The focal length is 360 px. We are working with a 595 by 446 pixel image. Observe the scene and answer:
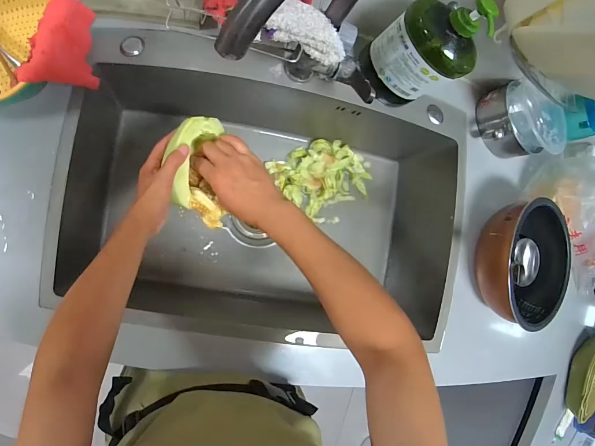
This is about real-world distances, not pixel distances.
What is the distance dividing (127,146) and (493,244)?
77.0cm

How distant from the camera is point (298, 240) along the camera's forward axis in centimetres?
40.0

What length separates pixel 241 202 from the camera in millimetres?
424

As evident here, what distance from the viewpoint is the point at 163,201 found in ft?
1.36

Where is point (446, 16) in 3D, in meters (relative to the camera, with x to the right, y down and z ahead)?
(0.201, -0.254, 0.362)

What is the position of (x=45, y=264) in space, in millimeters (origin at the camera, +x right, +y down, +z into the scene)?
(-352, 54, 406)

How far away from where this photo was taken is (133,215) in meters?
0.39

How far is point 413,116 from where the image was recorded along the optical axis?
583 mm

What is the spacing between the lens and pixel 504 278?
0.51 metres

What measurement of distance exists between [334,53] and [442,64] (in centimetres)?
14.8

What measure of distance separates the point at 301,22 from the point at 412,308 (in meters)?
0.53

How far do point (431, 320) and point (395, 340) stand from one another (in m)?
0.31

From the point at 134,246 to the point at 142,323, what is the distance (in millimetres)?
146

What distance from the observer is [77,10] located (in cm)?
33.5

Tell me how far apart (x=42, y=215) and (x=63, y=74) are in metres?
0.20

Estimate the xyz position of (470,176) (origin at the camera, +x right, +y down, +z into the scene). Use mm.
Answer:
(329, -91, 609)

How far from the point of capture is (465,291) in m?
0.60

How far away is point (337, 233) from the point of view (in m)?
0.75
